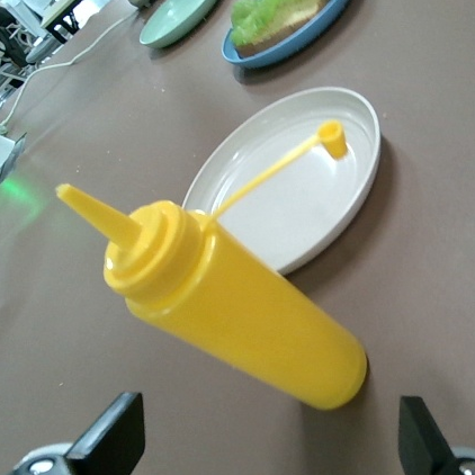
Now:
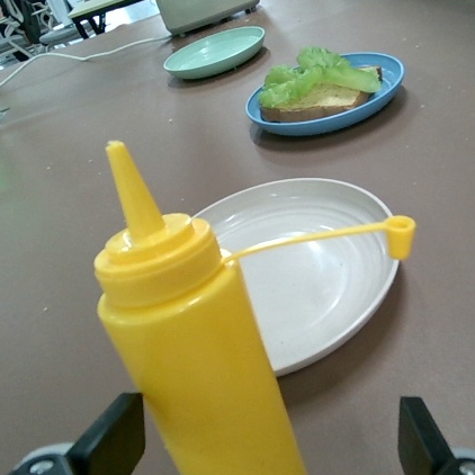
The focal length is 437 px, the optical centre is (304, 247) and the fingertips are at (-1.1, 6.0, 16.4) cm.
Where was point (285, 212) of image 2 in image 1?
[280, 133]
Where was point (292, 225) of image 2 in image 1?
[290, 142]
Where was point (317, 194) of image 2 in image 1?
[302, 107]
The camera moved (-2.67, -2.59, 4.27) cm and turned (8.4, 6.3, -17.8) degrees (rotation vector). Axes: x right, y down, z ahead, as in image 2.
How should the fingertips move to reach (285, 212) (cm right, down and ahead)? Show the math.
In image 1: (280, 133)
Lens distortion: small
Corrected for the turn = (280, 133) rotated by (-8.4, -6.3, 17.8) degrees = (259, 189)
Parallax in x = 259 - 285 = -26 px
Pixels from centre = 259 - 304 = -45 px
Depth = (focal length * move right - pixels from centre * move ahead) / parallax = (437 * (-2.67) - (-45) * 4.27) / (-26) = (-1166.79 - (-192.15)) / (-26) = -974.64 / (-26) = 37.5 cm
Right of the camera = (x - centre x) * depth / focal length = (285 - 304) * 37.5 / 437 = -1.6 cm
Down from the camera = (y - centre y) * depth / focal length = (212 - 247) * 37.5 / 437 = -3.0 cm
From the fingertips = (right, down, depth) - fingertips = (-1.6, -3.0, 37.5) - (-1.1, 6.0, 16.4) = (-0.5, -9.0, 21.1) cm
Between the fingers? no
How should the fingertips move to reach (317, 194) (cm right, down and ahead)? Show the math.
In image 1: (302, 107)
Lens distortion: small
Corrected for the turn = (302, 107) rotated by (-8.4, -6.3, 17.8) degrees = (287, 172)
Parallax in x = 287 - 317 = -30 px
Pixels from centre = 287 - 304 = -17 px
Depth = (focal length * move right - pixels from centre * move ahead) / parallax = (437 * (-2.67) - (-17) * 4.27) / (-30) = (-1166.79 - (-72.59)) / (-30) = -1094.2 / (-30) = 36.5 cm
Right of the camera = (x - centre x) * depth / focal length = (317 - 304) * 36.5 / 437 = 1.1 cm
Down from the camera = (y - centre y) * depth / focal length = (194 - 247) * 36.5 / 437 = -4.4 cm
From the fingertips = (right, down, depth) - fingertips = (1.1, -4.4, 36.5) - (-1.1, 6.0, 16.4) = (2.2, -10.4, 20.1) cm
Between the fingers? no
